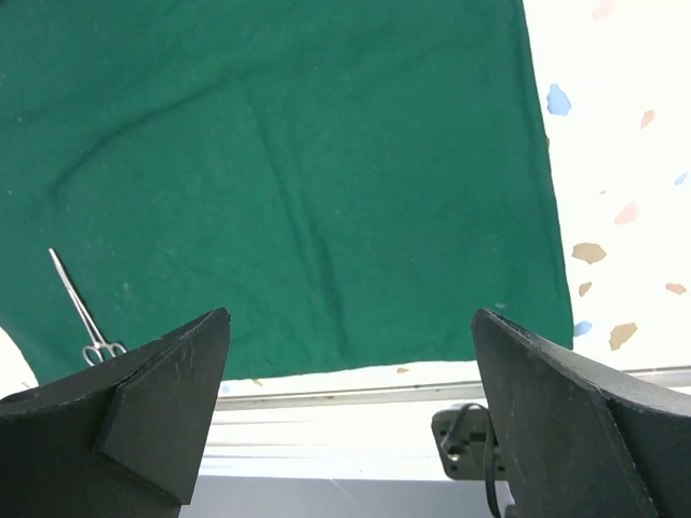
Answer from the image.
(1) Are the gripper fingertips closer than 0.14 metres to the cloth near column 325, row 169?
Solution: no
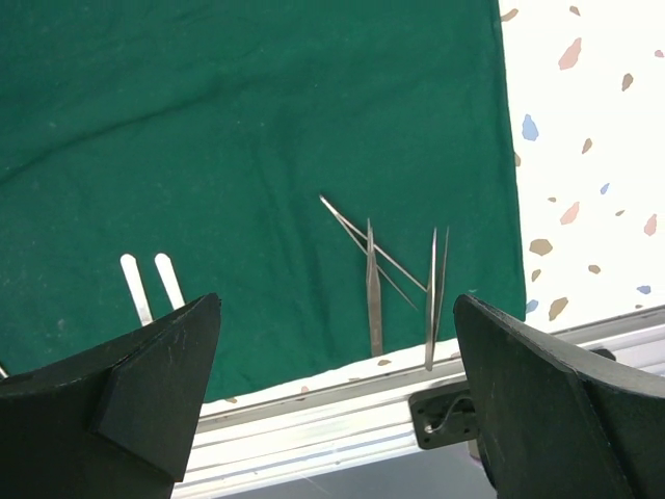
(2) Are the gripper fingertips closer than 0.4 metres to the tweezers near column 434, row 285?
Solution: yes
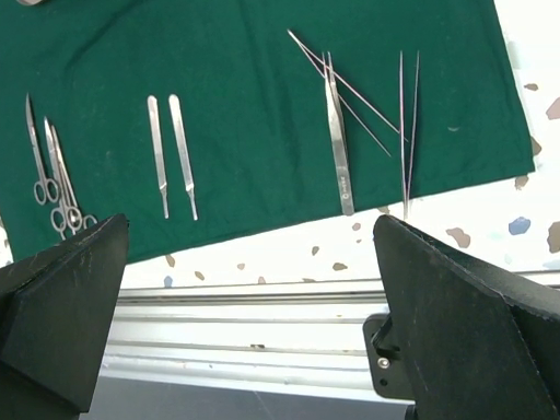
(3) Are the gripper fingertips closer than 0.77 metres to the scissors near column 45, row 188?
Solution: yes
